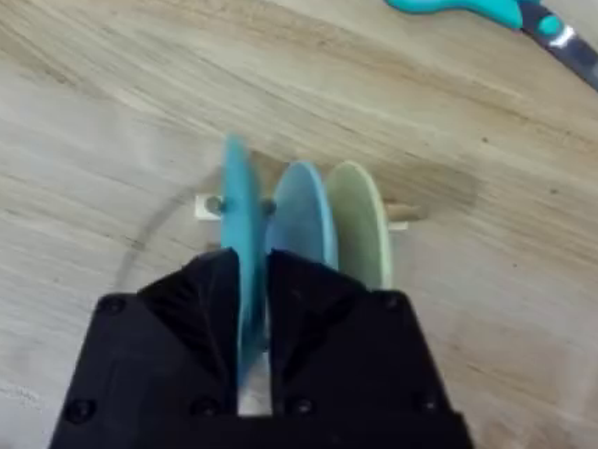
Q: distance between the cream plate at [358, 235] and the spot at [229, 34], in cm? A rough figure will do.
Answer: Best guess: 17 cm.
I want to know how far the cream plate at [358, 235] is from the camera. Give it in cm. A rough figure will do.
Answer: Roughly 22 cm from the viewpoint.
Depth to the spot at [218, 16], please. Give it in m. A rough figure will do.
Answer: 0.31 m or so.
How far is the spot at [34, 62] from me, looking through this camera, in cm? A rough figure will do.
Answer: The camera is 30 cm from the spot at [34, 62].
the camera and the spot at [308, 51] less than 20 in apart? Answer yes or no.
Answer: yes
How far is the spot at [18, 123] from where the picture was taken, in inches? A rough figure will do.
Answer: The depth is 12 in.
